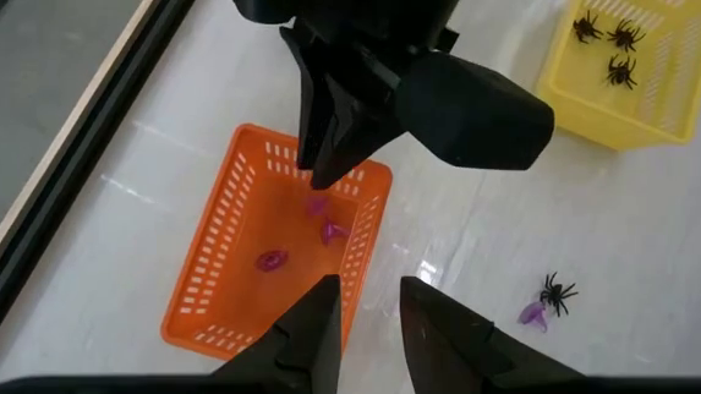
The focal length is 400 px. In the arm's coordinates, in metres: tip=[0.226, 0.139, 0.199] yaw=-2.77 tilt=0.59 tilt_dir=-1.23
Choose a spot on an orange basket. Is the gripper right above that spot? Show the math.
Orange basket: at (230, 297)
Spot straight below the gripper: (344, 311)
Gap right in the picture ≈ -0.088 m
Gap up in the picture ≈ 0.009 m
Picture right, in the arm's axes = (cos(yaw), sin(yaw)) = (cos(-2.77), sin(-2.77)) = (-0.932, -0.363)
Picture up, in the arm's axes = (-sin(yaw), cos(yaw)) = (0.363, -0.932)
Move = gap right × picture right + gap up × picture up = -0.088 × (-0.932, -0.363) + 0.009 × (0.363, -0.932) = (0.085, 0.024) m
New position = tip + move = (0.226, 0.139) + (0.085, 0.024) = (0.311, 0.163) m
Length of the move = √(0.085² + 0.024²) = 0.088 m
Lined up (within 0.02 m)? 0.088 ≥ 0.02, so no
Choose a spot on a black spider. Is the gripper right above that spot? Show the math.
Black spider: at (554, 294)
Spot straight below the gripper: (344, 311)
Gap right in the picture ≈ 0.169 m
Gap up in the picture ≈ 0.013 m
Picture right, in the arm's axes = (cos(yaw), sin(yaw)) = (cos(-2.77), sin(-2.77)) = (-0.932, -0.363)
Picture up, in the arm's axes = (-sin(yaw), cos(yaw)) = (0.363, -0.932)
Move = gap right × picture right + gap up × picture up = 0.169 × (-0.932, -0.363) + 0.013 × (0.363, -0.932) = (-0.153, -0.073) m
New position = tip + move = (0.226, 0.139) + (-0.153, -0.073) = (0.073, 0.066) m
Length of the move = √((-0.153)² + (-0.073)²) = 0.170 m
Lined up (within 0.02 m)? 0.170 ≥ 0.02, so no
